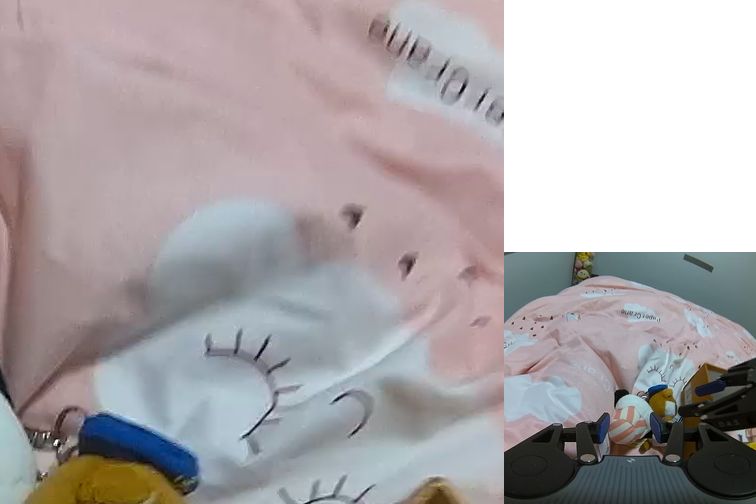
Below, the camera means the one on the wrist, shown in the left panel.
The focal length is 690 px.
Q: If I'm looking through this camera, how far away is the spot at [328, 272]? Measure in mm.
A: 308
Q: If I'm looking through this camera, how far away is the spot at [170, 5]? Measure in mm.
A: 407
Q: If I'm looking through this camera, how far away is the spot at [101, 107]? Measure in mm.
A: 292
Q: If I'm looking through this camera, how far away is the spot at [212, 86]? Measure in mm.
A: 332
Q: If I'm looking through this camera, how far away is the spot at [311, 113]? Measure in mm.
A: 418
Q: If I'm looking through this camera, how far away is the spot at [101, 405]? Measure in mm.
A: 281
